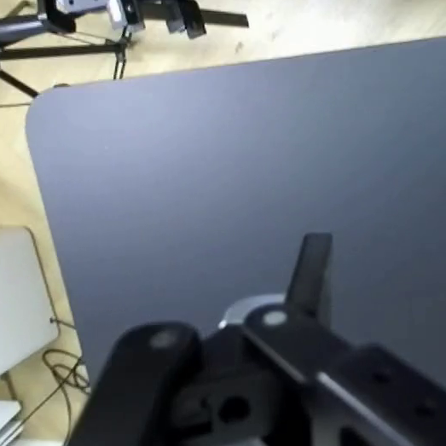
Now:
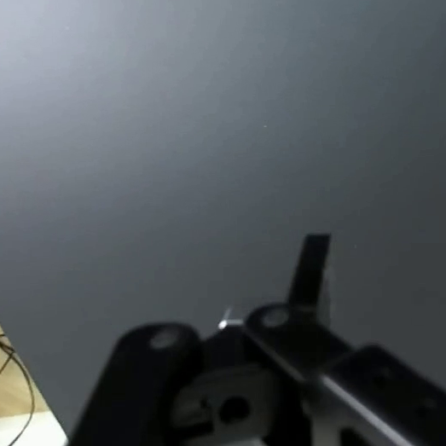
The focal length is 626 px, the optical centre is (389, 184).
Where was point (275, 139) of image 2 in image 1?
[336, 287]
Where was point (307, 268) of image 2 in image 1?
on the gripper
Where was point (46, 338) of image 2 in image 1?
hidden
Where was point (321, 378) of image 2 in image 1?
on the gripper
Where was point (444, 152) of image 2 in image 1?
out of view
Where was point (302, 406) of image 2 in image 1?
on the gripper
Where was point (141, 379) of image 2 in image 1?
on the gripper
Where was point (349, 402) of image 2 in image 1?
on the gripper
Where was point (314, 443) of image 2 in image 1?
on the gripper
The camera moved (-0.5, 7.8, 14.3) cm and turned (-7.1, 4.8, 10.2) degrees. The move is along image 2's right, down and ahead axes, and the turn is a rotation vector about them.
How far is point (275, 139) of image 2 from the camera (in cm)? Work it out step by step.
Match in image 1: (336, 287)
Lens distortion: small
Without the rotation = (336, 287) rotated by (7.1, -4.8, -10.2) degrees = (296, 222)
Disparity in y = 222 − 139 = 83 px
Pixels from centre = 222 − 184 = 38 px
Depth = (focal length × move down − pixels from centre × move ahead) ÷ disparity = (626 × 7.8 − 38 × 14.3) ÷ 83 = (4882.8 − 543.4) ÷ 83 = 4339.4 ÷ 83 = 52.3 cm
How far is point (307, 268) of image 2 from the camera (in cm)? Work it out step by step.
Match in image 1: it moves with the camera, so can't triangulate
Depth ≈ 13.3 cm
